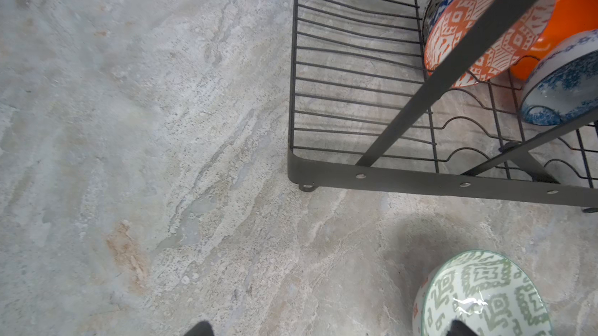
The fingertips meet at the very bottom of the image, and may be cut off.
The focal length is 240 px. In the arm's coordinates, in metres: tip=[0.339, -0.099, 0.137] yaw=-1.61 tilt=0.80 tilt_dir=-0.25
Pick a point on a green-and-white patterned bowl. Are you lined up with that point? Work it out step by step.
Green-and-white patterned bowl: pixel (478, 289)
Going straight down, the gripper lands at: (301, 300)
Offset right in the picture ≈ 0.167 m
Offset up in the picture ≈ 0.008 m
Picture right, in the arm's axes = (cos(yaw), sin(yaw)) = (cos(-1.61), sin(-1.61)) = (-0.039, -0.999)
Picture up, in the arm's axes = (-sin(yaw), cos(yaw)) = (0.999, -0.039)
Move = offset right × picture right + offset up × picture up = 0.167 × (-0.039, -0.999) + 0.008 × (0.999, -0.039) = (0.001, -0.167) m
Goal = tip + move = (0.339, -0.099) + (0.001, -0.167) = (0.340, -0.266) m
Length of the move = √(0.001² + (-0.167)²) = 0.167 m
Lined up (within 0.02 m)? 0.167 ≥ 0.02, so no
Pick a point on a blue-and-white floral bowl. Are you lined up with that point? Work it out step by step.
Blue-and-white floral bowl: pixel (593, 68)
Going straight down, the gripper lands at: (301, 300)
Offset right in the picture ≈ 0.327 m
Offset up in the picture ≈ 0.236 m
Picture right, in the arm's axes = (cos(yaw), sin(yaw)) = (cos(-1.61), sin(-1.61)) = (-0.039, -0.999)
Picture up, in the arm's axes = (-sin(yaw), cos(yaw)) = (0.999, -0.039)
Move = offset right × picture right + offset up × picture up = 0.327 × (-0.039, -0.999) + 0.236 × (0.999, -0.039) = (0.223, -0.336) m
Goal = tip + move = (0.339, -0.099) + (0.223, -0.336) = (0.562, -0.435) m
Length of the move = √(0.223² + (-0.336)²) = 0.403 m
Lined up (within 0.02 m)? 0.403 ≥ 0.02, so no
